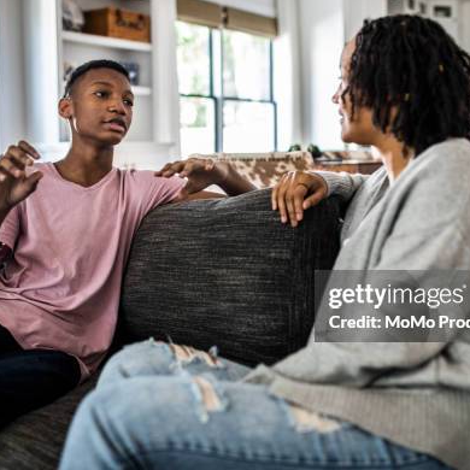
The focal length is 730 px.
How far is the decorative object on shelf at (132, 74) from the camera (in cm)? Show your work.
Endpoints: (126, 61), (139, 84)
Actual size: about 21.8 cm
Size in the image = sqrt((139 - 126)^2 + (84 - 61)^2) = 26 px
Distance = focal length * actual size / size in the image = 730 * 21.8 / 26 = 612.1 cm
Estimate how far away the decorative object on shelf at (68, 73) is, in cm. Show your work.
Endpoints: (75, 66), (64, 85)
Actual size: about 15.6 cm
Size in the image = sqrt((75 - 64)^2 + (85 - 66)^2) = 22 px
Distance = focal length * actual size / size in the image = 730 * 15.6 / 22 = 517.6 cm
